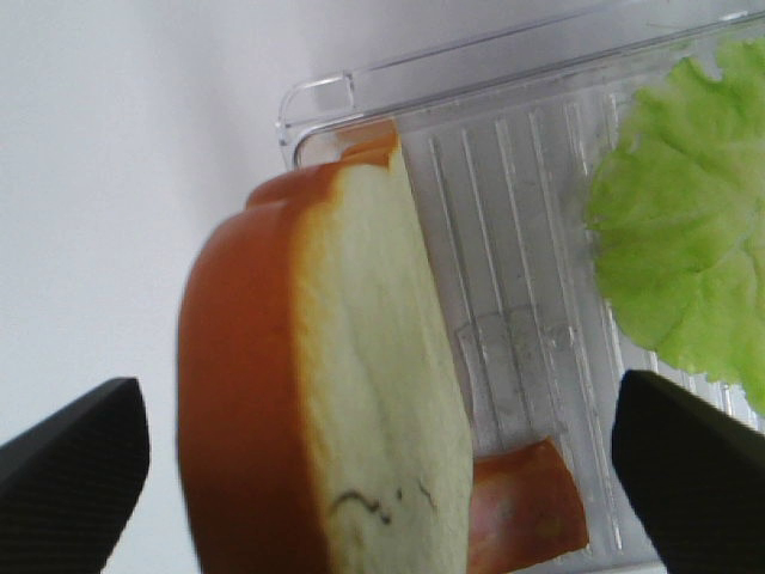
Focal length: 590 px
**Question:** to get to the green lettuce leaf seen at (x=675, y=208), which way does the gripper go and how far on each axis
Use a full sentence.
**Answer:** The three-part move needed to put the fingertips on the green lettuce leaf seen at (x=675, y=208) is 8.9 cm to the right, 2.4 cm up and 6.8 cm forward.

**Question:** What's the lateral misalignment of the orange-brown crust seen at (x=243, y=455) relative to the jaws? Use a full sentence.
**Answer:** To be in line with the orange-brown crust seen at (x=243, y=455), the fingertips should slide 1.7 cm to the left.

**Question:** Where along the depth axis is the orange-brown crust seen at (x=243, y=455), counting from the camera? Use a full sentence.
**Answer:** Measured from the camera, the orange-brown crust seen at (x=243, y=455) is 7.1 cm away.

